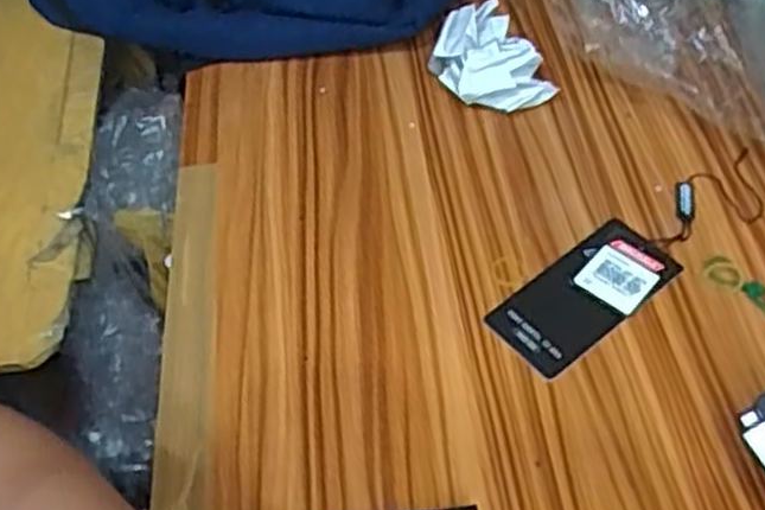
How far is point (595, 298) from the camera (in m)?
0.479
